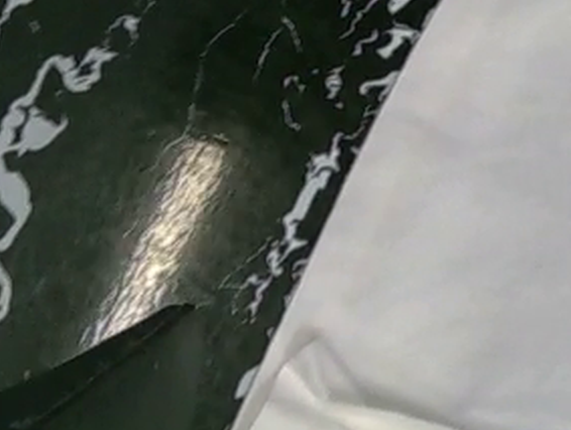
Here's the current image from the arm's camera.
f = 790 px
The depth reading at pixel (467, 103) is 33.5 cm.
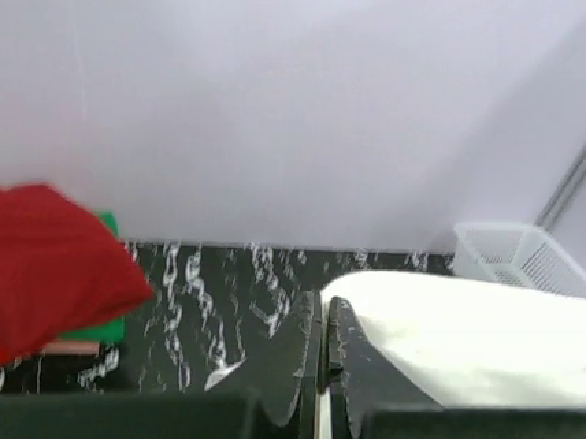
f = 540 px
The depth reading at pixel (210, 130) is 85.2 cm.
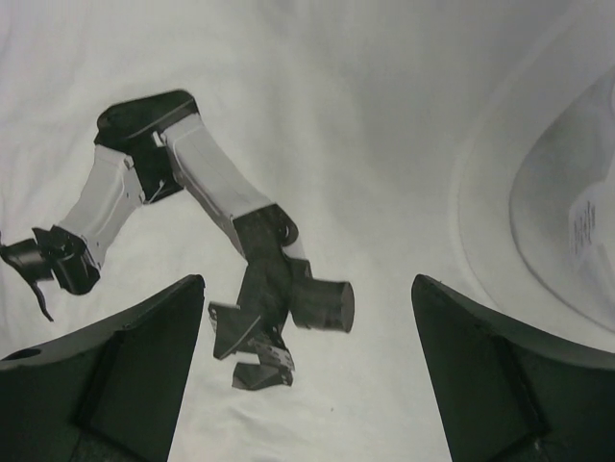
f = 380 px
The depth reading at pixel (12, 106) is 25.7 cm.
